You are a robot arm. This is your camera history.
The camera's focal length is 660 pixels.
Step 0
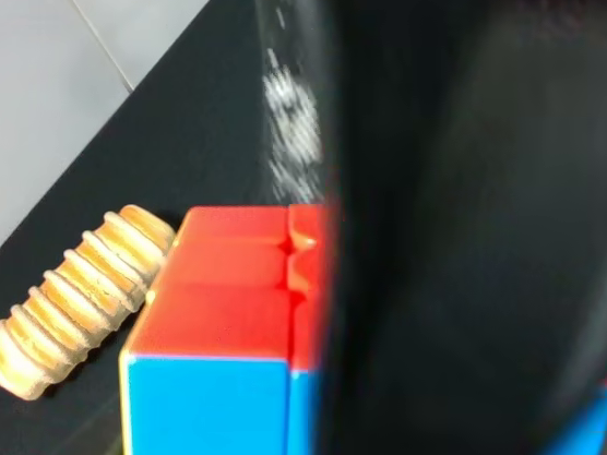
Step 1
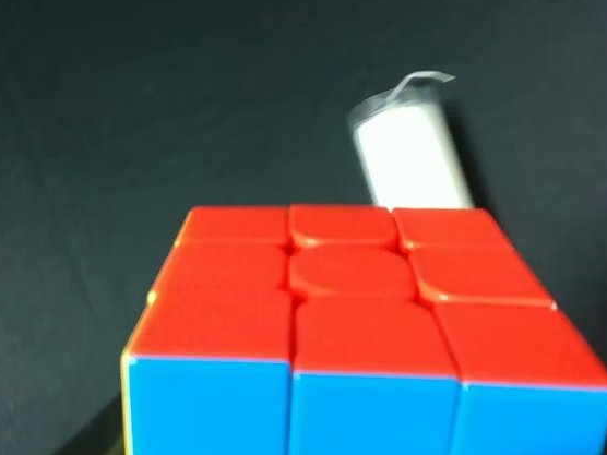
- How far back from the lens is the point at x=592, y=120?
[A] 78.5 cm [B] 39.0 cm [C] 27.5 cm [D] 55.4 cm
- [B]
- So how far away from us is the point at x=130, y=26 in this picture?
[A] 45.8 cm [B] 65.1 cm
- [A]
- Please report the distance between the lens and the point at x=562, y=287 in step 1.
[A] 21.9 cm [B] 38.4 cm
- [B]
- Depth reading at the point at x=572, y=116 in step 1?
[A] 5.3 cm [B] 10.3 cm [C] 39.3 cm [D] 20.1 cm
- [C]
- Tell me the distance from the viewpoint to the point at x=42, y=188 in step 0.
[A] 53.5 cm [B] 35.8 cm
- [A]
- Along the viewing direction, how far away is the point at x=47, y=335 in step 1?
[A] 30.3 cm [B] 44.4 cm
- [B]
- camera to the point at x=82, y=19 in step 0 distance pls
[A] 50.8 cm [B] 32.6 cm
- [A]
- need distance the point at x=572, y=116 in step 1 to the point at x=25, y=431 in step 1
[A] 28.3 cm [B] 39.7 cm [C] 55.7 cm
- [B]
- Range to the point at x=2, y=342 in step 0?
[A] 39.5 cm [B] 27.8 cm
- [A]
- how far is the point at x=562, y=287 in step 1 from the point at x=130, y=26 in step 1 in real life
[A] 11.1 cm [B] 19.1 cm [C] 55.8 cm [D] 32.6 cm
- [D]
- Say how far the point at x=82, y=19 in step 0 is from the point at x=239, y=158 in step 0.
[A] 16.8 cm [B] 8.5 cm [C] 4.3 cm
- [A]
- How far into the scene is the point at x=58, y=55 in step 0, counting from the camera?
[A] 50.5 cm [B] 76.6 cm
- [A]
